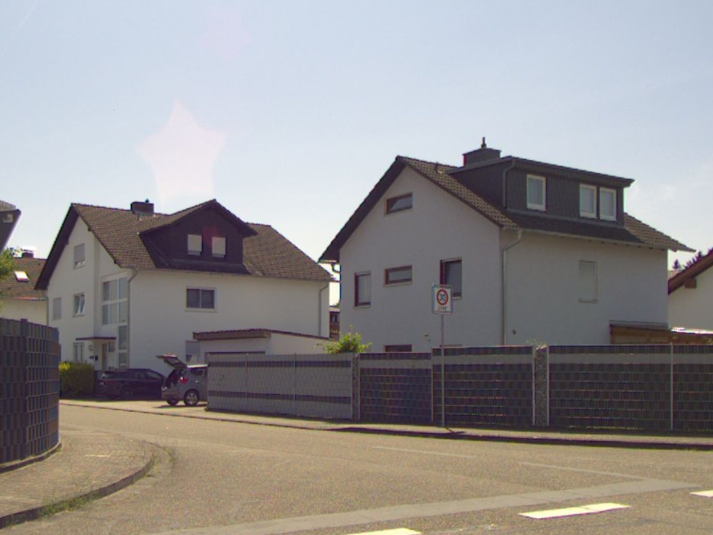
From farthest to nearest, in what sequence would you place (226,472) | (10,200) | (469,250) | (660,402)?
(469,250) → (660,402) → (226,472) → (10,200)

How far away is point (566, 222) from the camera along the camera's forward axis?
27.9 meters

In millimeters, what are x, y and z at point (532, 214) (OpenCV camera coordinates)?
(5419, -1544, 27082)

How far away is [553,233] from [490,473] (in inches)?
767

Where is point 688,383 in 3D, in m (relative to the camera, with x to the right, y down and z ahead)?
(7.20, 2.54, 19.12)

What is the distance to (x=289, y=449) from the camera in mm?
11791

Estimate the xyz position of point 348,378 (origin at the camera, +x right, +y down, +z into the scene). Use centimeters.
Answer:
(-24, 304, 2269)

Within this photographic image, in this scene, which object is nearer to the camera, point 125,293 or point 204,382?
point 204,382

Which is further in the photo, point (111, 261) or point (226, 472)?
point (111, 261)

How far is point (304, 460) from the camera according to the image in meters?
10.4

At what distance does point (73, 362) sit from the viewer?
3685 centimetres

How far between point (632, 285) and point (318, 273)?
20.1 metres

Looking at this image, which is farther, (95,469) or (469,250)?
(469,250)

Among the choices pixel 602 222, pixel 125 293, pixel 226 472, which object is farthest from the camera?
pixel 125 293

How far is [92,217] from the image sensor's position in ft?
136

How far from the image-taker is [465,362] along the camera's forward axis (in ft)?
67.1

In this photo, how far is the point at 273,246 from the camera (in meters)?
47.2

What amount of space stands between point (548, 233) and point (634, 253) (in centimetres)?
466

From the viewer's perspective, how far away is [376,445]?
1259 centimetres

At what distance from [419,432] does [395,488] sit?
22.8 ft

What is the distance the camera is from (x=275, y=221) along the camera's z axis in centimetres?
5177

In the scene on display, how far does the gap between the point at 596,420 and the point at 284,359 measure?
9.74m

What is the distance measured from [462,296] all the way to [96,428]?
53.3 ft
